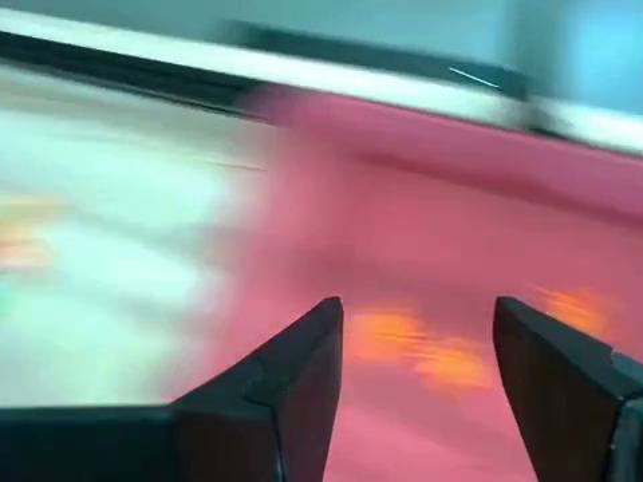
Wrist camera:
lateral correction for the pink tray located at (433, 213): right
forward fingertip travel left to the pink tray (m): 0.125
